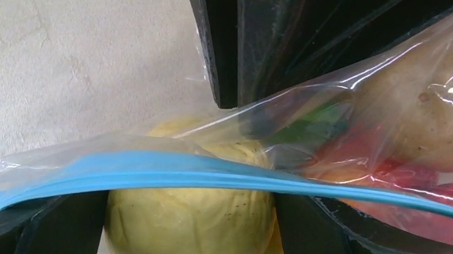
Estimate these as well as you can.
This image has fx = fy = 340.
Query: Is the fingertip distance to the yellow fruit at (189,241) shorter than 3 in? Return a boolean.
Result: True
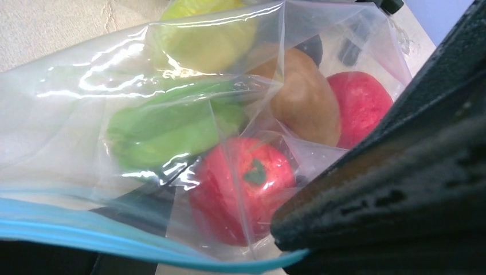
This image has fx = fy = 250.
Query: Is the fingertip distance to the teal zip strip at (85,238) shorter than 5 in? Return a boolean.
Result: True
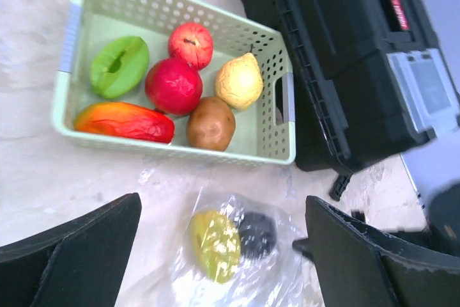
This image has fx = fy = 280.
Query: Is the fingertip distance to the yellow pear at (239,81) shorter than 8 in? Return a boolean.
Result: False
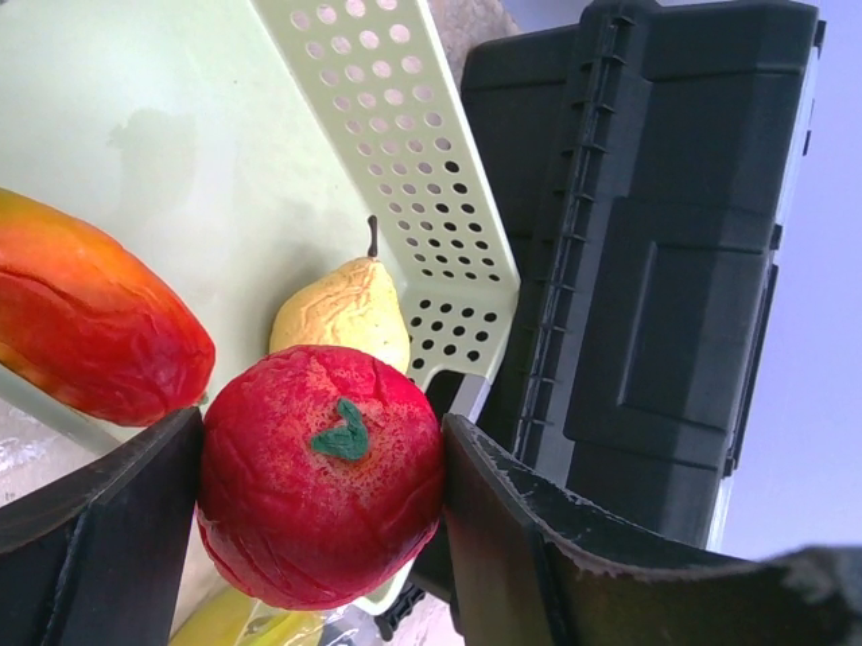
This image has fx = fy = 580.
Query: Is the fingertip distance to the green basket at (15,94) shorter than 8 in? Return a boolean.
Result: True
